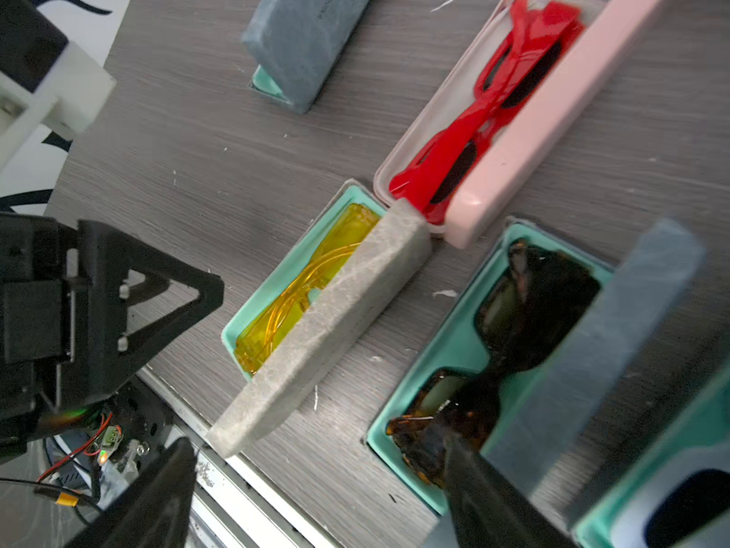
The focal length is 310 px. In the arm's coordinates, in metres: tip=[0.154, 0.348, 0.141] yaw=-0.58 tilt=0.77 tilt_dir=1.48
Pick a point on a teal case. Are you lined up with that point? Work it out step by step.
Teal case: at (456, 349)
Where the gripper would land, going straight down: (403, 395)
Error right in the image ≈ 0.033 m
Error up in the image ≈ 0.028 m
Image right, in the arm's axes = (cos(yaw), sin(yaw)) = (cos(-0.58), sin(-0.58)) = (0.836, -0.548)
Image up, in the arm's axes = (-sin(yaw), cos(yaw)) = (0.548, 0.836)
Move = error right × image right + error up × image up = 0.033 × (0.836, -0.548) + 0.028 × (0.548, 0.836) = (0.043, 0.005) m
Goal = tip + move = (0.154, 0.348) + (0.043, 0.005) = (0.197, 0.353) m
Distance to move = √(0.043² + 0.005²) = 0.043 m
Lined up (within 0.02 m)? 0.043 ≥ 0.02, so no
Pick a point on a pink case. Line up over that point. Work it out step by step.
Pink case: at (504, 168)
Where the gripper would land, going straight down: (403, 395)
Error right in the image ≈ 0.060 m
Error up in the image ≈ 0.098 m
Image right, in the arm's axes = (cos(yaw), sin(yaw)) = (cos(-0.58), sin(-0.58)) = (0.836, -0.548)
Image up, in the arm's axes = (-sin(yaw), cos(yaw)) = (0.548, 0.836)
Move = error right × image right + error up × image up = 0.060 × (0.836, -0.548) + 0.098 × (0.548, 0.836) = (0.104, 0.049) m
Goal = tip + move = (0.154, 0.348) + (0.104, 0.049) = (0.258, 0.397) m
Distance to move = √(0.104² + 0.049²) = 0.115 m
Already lined up (within 0.02 m)? 0.115 ≥ 0.02, so no
